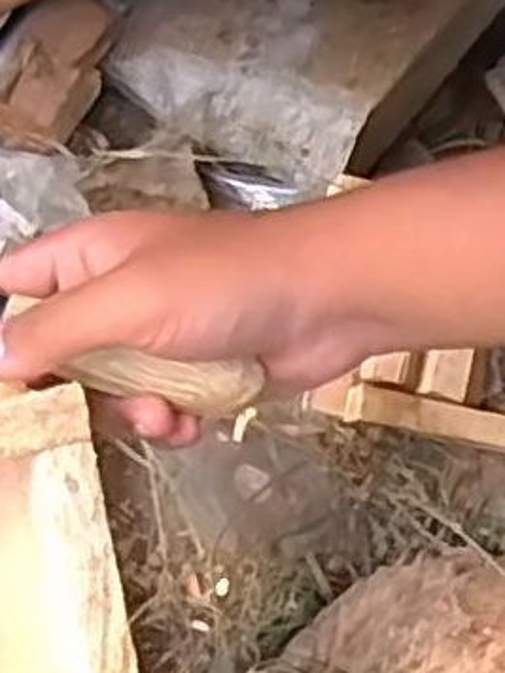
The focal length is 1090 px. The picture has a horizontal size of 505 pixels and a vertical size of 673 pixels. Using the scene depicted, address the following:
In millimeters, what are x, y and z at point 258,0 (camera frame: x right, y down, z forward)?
(2, -168, 567)

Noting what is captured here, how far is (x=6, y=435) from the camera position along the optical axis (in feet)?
1.113

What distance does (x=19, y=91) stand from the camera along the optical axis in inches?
21.16

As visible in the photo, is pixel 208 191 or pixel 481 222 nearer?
pixel 481 222

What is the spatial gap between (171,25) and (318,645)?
323 millimetres

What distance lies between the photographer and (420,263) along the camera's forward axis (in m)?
0.347

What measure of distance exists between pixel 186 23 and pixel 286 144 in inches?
3.16

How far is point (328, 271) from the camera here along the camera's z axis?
1.143ft

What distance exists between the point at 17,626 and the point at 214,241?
5.96 inches

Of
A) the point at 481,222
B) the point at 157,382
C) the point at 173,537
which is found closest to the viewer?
the point at 481,222

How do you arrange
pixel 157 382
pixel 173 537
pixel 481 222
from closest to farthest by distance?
pixel 481 222 → pixel 157 382 → pixel 173 537

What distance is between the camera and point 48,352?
35.2cm

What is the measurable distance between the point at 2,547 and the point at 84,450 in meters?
0.052

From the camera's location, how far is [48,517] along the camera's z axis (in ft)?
1.137

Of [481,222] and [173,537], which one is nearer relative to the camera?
[481,222]

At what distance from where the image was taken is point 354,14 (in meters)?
0.560

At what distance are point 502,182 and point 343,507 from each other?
0.258 meters

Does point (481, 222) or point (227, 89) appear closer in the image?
point (481, 222)

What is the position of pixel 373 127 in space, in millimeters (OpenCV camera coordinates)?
(62, -108, 586)

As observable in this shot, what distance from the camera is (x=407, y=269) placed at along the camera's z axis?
34.8 cm

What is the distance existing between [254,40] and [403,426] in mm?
211

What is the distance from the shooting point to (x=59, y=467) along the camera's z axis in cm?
34.8

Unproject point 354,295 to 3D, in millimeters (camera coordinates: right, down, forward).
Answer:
(32, -13, 352)
